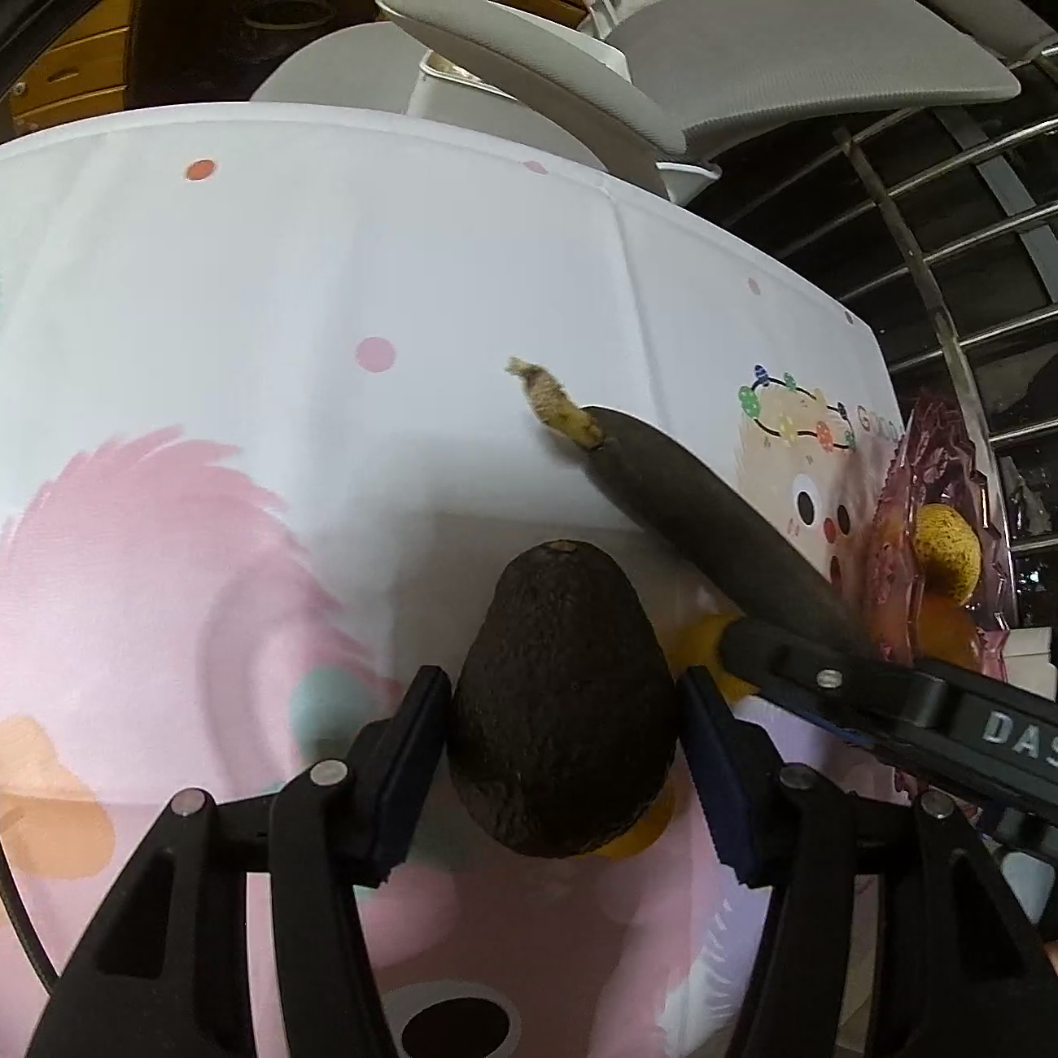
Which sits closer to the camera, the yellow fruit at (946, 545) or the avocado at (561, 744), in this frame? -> avocado
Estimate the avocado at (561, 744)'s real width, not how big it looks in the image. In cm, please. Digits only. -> 4.9
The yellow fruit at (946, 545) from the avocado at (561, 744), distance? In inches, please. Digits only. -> 9.4
